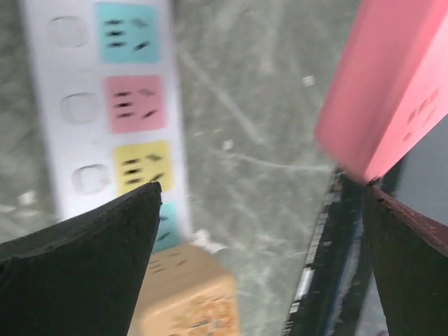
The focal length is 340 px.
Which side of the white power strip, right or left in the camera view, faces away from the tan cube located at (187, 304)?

left

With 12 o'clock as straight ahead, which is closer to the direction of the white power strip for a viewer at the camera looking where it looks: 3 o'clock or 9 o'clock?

9 o'clock

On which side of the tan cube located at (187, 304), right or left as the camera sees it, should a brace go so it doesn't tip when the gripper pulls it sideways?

right

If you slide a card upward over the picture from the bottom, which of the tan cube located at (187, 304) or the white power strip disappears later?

the white power strip

